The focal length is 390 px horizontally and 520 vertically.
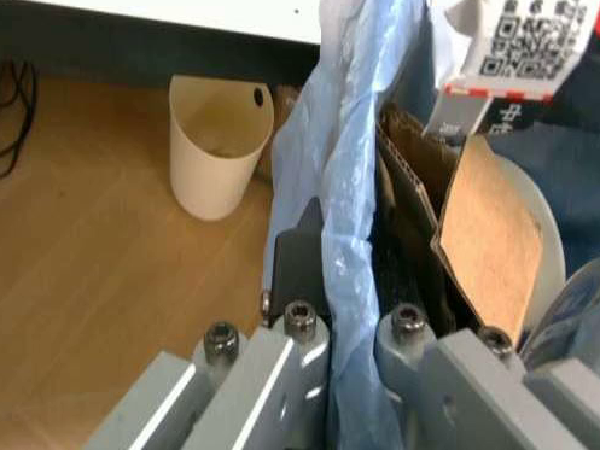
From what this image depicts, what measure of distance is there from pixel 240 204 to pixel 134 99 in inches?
13.99

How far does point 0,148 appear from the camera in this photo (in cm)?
87.1

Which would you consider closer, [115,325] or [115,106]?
[115,325]

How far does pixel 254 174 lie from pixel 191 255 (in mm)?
252

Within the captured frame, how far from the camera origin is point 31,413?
729mm

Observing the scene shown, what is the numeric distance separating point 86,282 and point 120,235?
0.349 feet

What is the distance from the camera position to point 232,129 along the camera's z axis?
1.002m

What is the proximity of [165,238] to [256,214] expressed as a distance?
9.39 inches

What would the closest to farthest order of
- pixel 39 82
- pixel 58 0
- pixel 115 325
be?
pixel 58 0 → pixel 115 325 → pixel 39 82

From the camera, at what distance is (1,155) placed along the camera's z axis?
869mm

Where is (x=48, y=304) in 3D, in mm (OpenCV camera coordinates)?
(-519, 124, 801)

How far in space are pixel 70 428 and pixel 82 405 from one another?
0.115ft

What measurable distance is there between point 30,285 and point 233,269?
1.406 ft

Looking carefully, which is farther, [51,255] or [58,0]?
[51,255]

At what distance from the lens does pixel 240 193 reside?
95.9 cm

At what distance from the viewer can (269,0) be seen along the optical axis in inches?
7.55

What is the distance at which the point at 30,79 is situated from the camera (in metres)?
0.951

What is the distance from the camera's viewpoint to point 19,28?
0.167m

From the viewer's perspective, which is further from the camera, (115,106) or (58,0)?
(115,106)

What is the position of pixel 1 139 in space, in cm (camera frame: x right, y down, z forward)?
(-68.0, -14.7, 87.9)

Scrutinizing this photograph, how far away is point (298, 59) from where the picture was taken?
0.697 ft

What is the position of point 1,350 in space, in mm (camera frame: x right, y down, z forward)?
(-575, 182, 746)

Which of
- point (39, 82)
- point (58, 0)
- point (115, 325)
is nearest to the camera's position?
point (58, 0)
